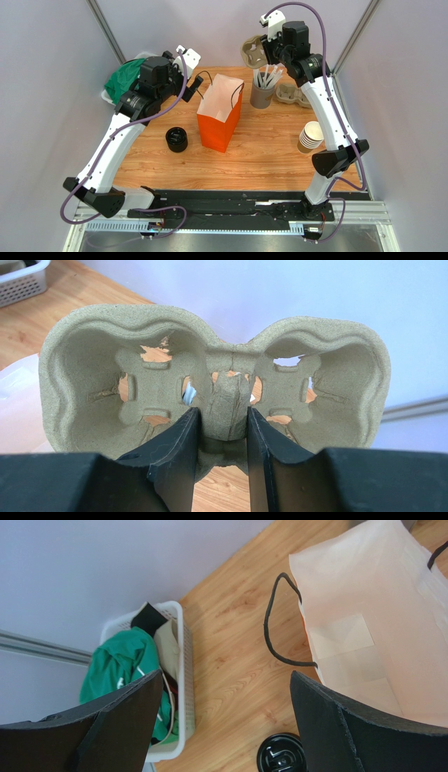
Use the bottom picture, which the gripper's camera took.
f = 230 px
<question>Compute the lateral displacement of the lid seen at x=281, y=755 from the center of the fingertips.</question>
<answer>right 9cm</answer>
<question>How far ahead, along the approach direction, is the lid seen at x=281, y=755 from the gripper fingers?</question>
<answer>3cm</answer>
